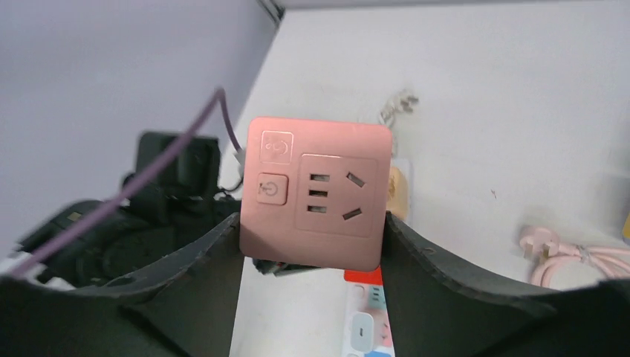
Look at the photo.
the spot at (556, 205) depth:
373 millimetres
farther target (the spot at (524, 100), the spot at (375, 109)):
the spot at (375, 109)
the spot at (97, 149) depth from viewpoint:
508 millimetres
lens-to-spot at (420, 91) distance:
492 millimetres
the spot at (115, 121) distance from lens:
518 millimetres
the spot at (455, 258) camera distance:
92 millimetres
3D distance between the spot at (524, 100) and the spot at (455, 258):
422 millimetres
